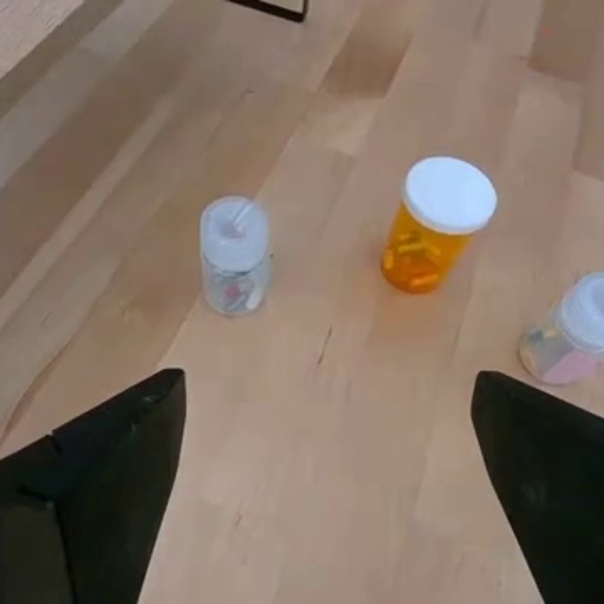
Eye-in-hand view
I can touch the white bottle at column 234, row 225 with my fingertips by moving 3.1 centimetres to the left, 0.5 centimetres up and 15.6 centimetres forward.
The sideways and vertical offset from the gripper's axis to the cap at column 450, row 193 is 7.4 centimetres to the right and 1.7 centimetres up.
Centering the tool tip on the small white-capped bottle at column 599, row 312 calls for a sideways translation of 13.8 centimetres to the right.
